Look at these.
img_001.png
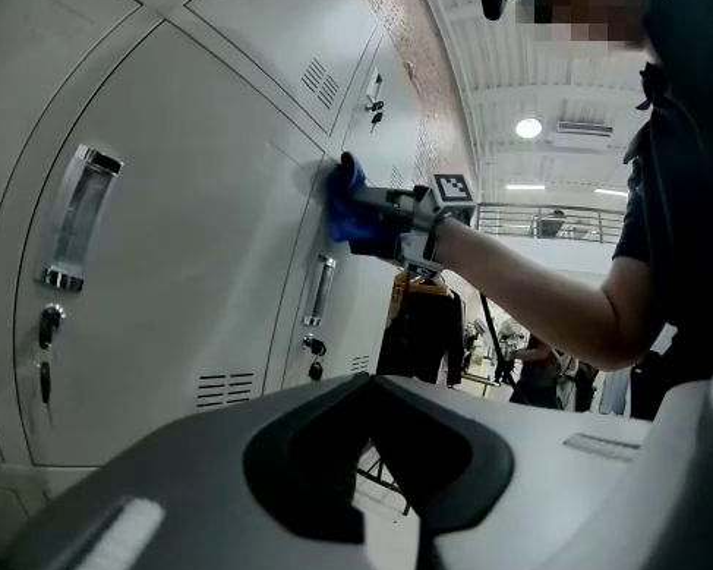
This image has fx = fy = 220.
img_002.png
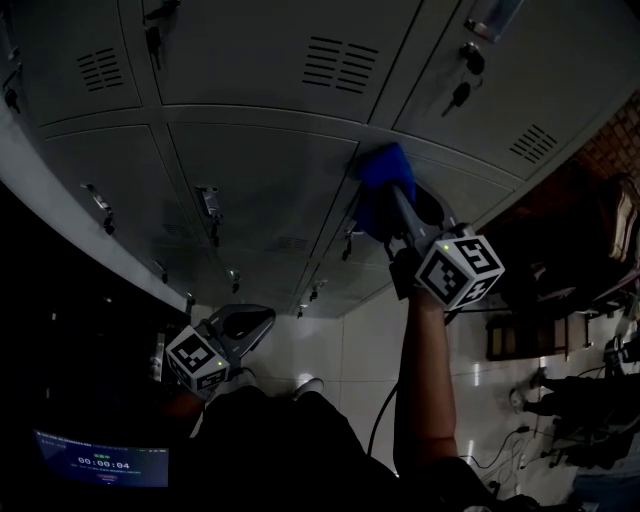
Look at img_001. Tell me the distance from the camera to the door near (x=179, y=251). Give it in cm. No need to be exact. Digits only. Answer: 17
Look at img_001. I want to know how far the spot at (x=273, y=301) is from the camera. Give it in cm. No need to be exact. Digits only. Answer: 27
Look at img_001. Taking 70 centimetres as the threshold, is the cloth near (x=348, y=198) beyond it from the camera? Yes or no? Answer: No.
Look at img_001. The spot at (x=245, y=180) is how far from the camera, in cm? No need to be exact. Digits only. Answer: 21
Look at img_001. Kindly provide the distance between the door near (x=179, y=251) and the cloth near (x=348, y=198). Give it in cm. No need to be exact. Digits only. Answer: 23
